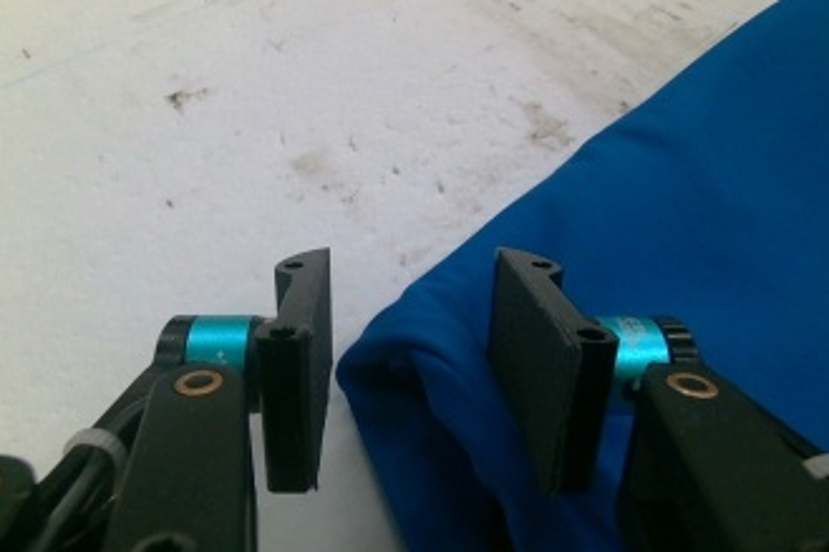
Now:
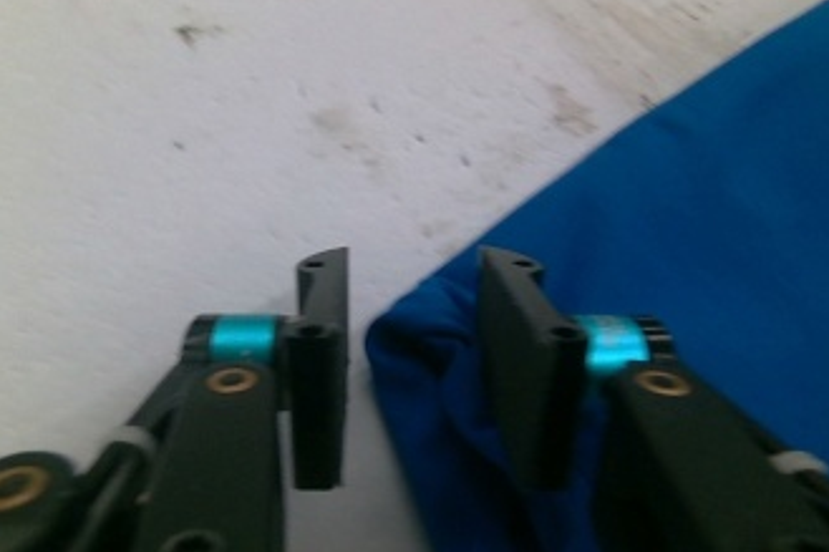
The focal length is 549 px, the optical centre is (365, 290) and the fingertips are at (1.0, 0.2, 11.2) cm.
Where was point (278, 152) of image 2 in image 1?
[260, 199]
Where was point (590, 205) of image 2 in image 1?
[572, 209]
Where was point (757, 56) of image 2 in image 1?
[738, 44]
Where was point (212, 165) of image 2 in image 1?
[201, 218]
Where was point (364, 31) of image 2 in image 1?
[340, 75]
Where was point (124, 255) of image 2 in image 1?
[121, 310]
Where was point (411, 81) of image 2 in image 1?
[387, 117]
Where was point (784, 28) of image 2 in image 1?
[768, 11]
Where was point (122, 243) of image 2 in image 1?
[120, 298]
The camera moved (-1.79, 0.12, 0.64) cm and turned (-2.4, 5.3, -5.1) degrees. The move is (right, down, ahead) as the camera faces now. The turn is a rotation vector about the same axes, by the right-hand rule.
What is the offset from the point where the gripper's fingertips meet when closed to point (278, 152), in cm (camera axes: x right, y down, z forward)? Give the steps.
In image 1: (260, 199)
Lens distortion: small
With the camera's turn undone = (260, 199) rotated by (2.4, -5.3, 5.1) degrees = (215, 161)
Disparity in x = 215 - 278 = -63 px
Pixels from centre = 215 - 365 = -150 px
Depth = (focal length * move right - pixels from centre * move ahead) / disparity = (549 * (-1.79) - (-150) * 0.64) / (-63) = (-982.71 - (-96)) / (-63) = -886.71 / (-63) = 14.1 cm
Right of the camera = (x - centre x) * depth / focal length = (278 - 365) * 14.1 / 549 = -2.2 cm
Down from the camera = (y - centre y) * depth / focal length = (152 - 290) * 14.1 / 549 = -3.5 cm
From the fingertips = (right, down, depth) - fingertips = (-2.2, -3.5, 14.1) - (1.0, 0.2, 11.2) = (-3.2, -3.7, 2.9) cm
Between the fingers? no
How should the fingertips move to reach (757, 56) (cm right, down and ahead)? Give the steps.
In image 1: (738, 44)
Lens distortion: small
With the camera's turn undone = (738, 44) rotated by (2.4, -5.3, 5.1) degrees = (694, 62)
Disparity in x = 694 - 757 = -63 px
Pixels from centre = 694 - 365 = 329 px
Depth = (focal length * move right - pixels from centre * move ahead) / disparity = (549 * (-1.79) - 329 * 0.64) / (-63) = (-982.71 - 210.56) / (-63) = -1193.27 / (-63) = 18.9 cm
Right of the camera = (x - centre x) * depth / focal length = (757 - 365) * 18.9 / 549 = 13.5 cm
Down from the camera = (y - centre y) * depth / focal length = (56 - 290) * 18.9 / 549 = -8.1 cm
From the fingertips = (right, down, depth) - fingertips = (13.5, -8.1, 18.9) - (1.0, 0.2, 11.2) = (12.5, -8.3, 7.7) cm
Between the fingers? no
